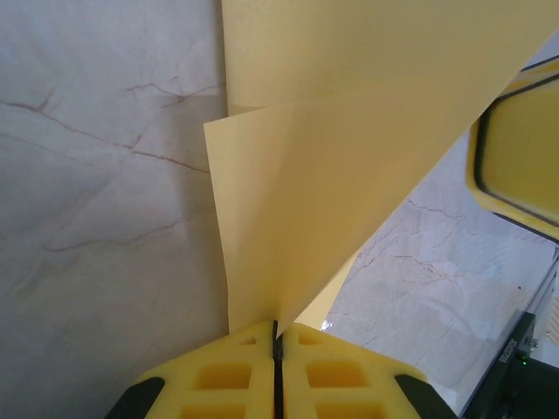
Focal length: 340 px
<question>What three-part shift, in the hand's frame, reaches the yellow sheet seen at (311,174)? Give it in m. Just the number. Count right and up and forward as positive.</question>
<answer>+0.007, +0.047, +0.003</answer>
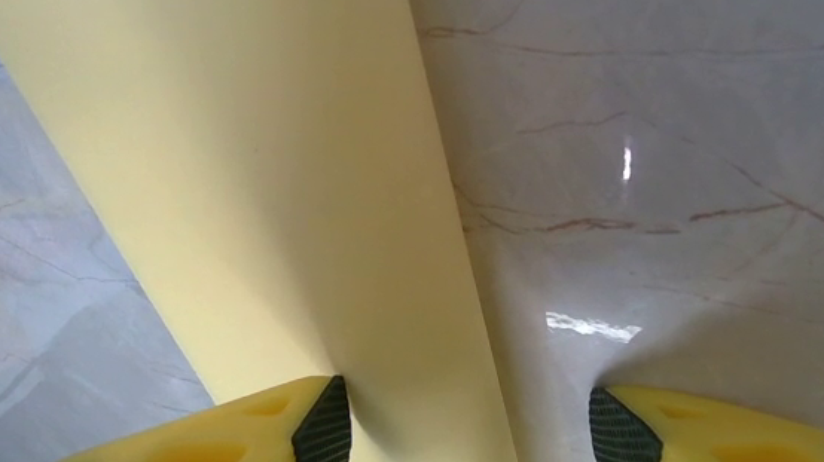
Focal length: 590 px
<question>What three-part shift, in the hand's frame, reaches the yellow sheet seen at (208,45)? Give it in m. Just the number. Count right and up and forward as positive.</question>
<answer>-0.037, +0.054, +0.013</answer>
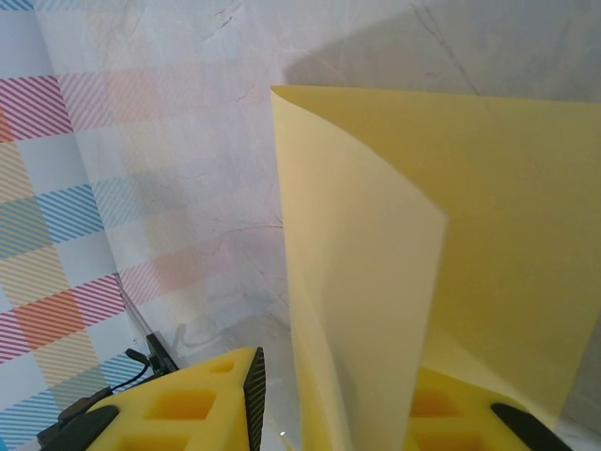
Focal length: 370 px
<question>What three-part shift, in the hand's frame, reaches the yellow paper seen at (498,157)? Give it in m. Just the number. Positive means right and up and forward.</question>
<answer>+0.037, +0.053, +0.002</answer>
